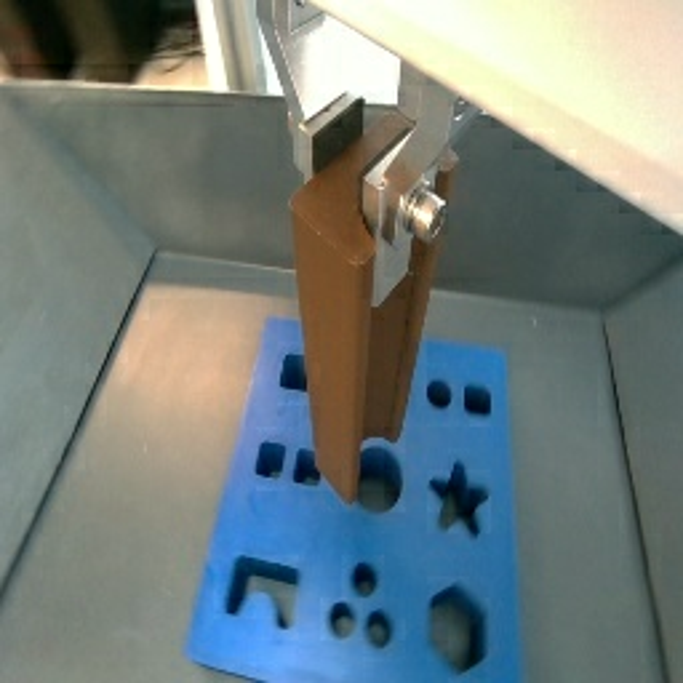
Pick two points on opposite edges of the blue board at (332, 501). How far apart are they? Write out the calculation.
Physical size ≈ 22.7 cm
Edges: (222, 501), (510, 501)
Size in the image = 510 − 222 = 288 px
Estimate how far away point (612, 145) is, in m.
0.06
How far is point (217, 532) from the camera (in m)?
0.32
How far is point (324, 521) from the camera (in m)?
0.32
